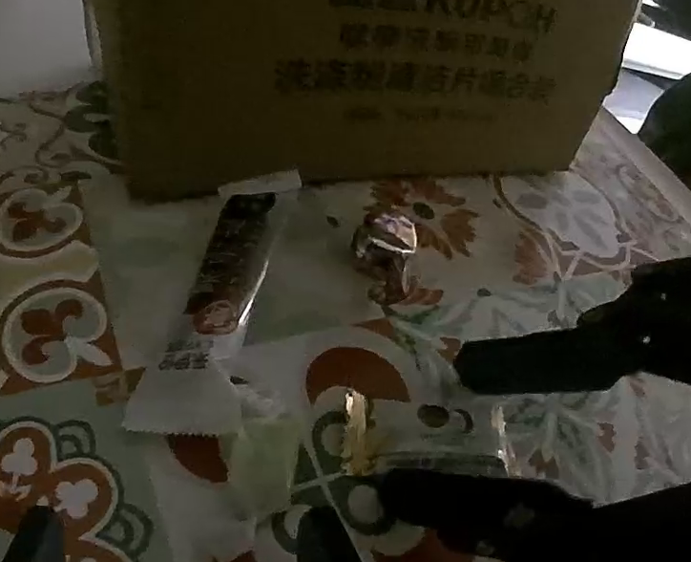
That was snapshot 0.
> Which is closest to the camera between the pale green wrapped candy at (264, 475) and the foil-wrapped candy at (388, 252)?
The pale green wrapped candy
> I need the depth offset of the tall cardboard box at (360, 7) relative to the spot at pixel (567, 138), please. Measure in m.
Approximately -0.097 metres
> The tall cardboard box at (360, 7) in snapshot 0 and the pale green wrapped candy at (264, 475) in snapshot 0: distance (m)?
Approximately 0.153 metres
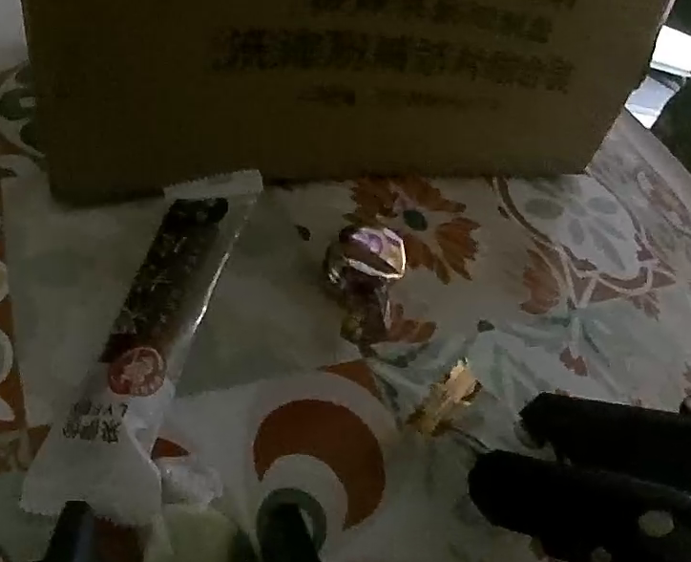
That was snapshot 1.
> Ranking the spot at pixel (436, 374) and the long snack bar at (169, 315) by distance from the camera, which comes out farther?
The spot at pixel (436, 374)
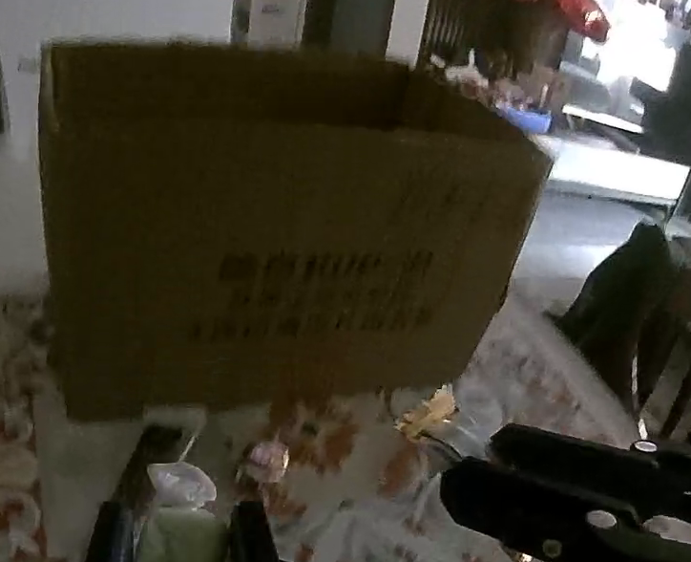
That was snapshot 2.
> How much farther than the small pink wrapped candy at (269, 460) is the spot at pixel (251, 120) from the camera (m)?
Approximately 0.099 metres
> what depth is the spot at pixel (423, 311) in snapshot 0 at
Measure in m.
Approximately 0.212 metres
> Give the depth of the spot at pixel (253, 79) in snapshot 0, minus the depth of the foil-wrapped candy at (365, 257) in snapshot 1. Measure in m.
0.028 metres
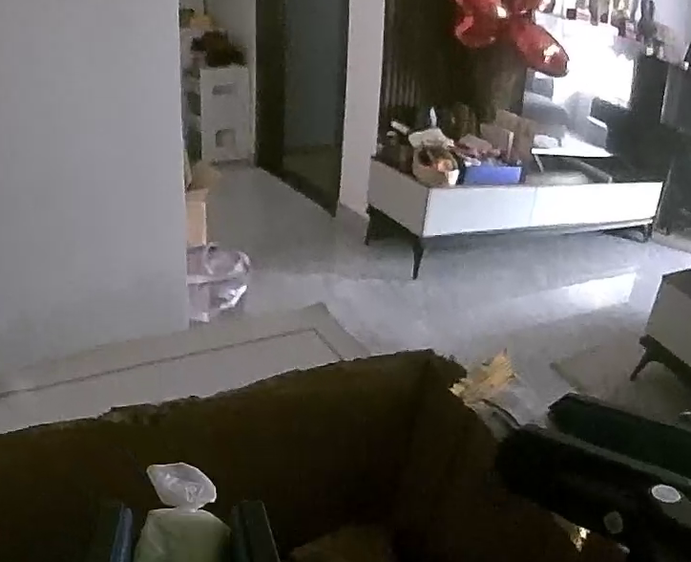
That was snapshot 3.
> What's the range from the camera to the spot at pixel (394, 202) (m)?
Approximately 2.379 metres
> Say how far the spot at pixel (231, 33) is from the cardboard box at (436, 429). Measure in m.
Approximately 3.610 metres
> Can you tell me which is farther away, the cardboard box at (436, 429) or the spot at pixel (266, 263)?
The spot at pixel (266, 263)
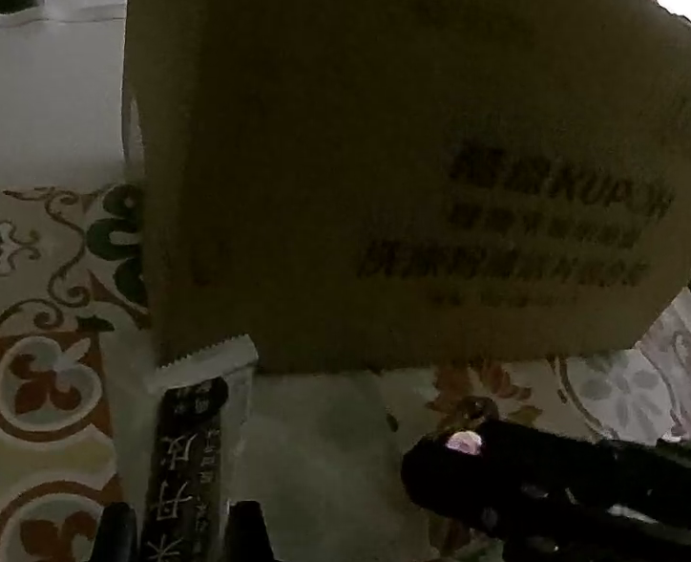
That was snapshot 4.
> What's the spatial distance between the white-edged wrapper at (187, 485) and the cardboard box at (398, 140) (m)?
Approximately 0.092 metres
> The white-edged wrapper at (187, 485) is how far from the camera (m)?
Approximately 0.115 metres
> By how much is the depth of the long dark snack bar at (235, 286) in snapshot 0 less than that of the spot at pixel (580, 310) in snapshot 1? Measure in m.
0.029 metres
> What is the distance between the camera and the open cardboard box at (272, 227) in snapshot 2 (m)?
Approximately 0.233 metres
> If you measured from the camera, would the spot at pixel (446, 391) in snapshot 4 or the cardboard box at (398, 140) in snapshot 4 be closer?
The cardboard box at (398, 140) in snapshot 4
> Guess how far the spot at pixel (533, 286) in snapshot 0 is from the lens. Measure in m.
Approximately 0.238 metres
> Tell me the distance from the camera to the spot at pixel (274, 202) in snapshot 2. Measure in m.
Approximately 0.226 metres
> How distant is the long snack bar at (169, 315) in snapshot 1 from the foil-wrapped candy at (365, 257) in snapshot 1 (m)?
Approximately 0.058 metres
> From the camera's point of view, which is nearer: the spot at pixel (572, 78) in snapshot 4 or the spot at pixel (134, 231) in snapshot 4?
The spot at pixel (572, 78) in snapshot 4
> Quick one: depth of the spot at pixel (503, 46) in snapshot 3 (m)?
Approximately 2.381 metres
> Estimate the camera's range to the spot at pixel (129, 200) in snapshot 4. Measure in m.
Approximately 0.244 metres
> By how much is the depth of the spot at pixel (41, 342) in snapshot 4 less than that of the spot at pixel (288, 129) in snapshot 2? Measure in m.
0.037 metres
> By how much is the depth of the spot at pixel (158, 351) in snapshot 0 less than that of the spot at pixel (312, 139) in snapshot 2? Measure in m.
0.044 metres
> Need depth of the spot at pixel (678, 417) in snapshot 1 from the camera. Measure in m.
Approximately 0.119 metres
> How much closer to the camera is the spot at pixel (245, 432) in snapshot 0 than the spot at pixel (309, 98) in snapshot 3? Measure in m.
2.877 metres
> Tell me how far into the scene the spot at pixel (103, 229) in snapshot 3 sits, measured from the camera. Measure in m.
Approximately 1.228 metres
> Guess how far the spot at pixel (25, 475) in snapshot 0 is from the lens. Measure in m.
Approximately 0.134 metres
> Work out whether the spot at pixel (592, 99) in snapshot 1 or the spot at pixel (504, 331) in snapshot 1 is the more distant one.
The spot at pixel (592, 99) in snapshot 1
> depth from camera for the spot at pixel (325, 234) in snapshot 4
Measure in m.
Approximately 0.152 metres
